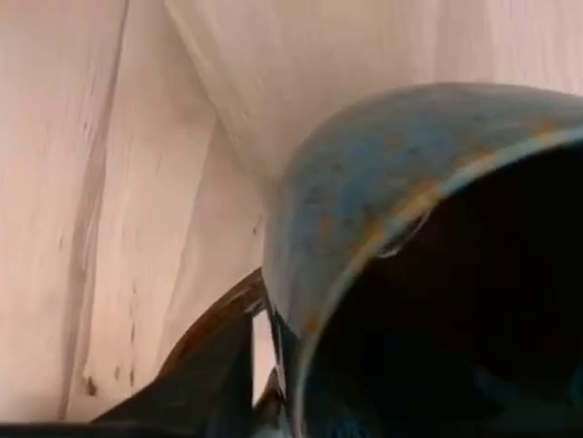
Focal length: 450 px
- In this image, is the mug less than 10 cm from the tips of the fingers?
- Yep.
